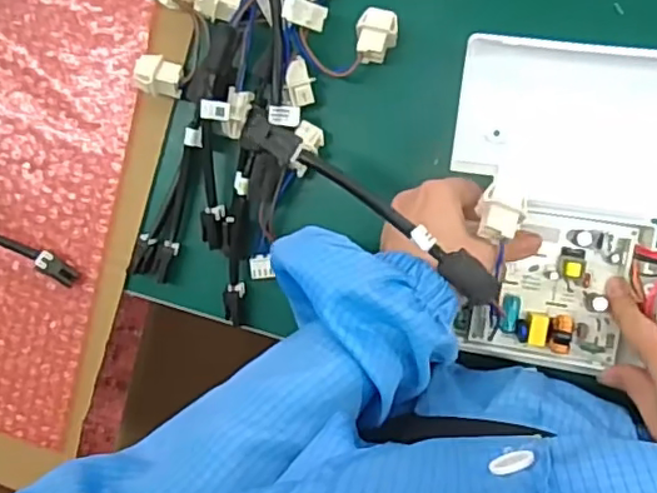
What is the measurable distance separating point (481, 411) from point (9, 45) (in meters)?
0.417

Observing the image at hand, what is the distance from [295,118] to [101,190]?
0.515ft

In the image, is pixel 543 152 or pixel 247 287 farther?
pixel 247 287

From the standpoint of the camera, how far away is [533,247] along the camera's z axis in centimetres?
42.9

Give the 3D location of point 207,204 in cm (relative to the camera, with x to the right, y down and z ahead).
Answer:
(-8.3, -2.9, 48.4)

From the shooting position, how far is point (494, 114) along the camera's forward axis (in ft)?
1.306

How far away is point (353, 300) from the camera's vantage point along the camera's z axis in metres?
0.339

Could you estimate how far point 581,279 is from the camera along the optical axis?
42.4 centimetres

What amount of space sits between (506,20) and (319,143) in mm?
147

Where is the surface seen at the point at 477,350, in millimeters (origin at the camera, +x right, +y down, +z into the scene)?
(93, 65, 433)

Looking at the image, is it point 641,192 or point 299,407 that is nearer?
point 299,407

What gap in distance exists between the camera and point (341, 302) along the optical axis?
0.344 m

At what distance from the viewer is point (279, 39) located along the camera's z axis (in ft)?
1.466

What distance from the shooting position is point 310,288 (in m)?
0.353

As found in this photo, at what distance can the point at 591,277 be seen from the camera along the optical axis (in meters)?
0.428

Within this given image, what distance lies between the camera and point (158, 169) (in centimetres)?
50.4

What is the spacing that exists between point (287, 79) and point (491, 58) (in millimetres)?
137

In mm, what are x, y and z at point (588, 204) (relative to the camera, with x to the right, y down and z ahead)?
(149, -24, 399)

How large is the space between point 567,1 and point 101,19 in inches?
12.54

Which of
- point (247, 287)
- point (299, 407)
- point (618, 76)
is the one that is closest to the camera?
point (299, 407)

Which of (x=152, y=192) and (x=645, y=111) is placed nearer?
(x=645, y=111)

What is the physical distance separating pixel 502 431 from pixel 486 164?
15.1 cm

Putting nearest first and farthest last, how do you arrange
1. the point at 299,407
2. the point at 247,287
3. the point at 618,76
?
1. the point at 299,407
2. the point at 618,76
3. the point at 247,287
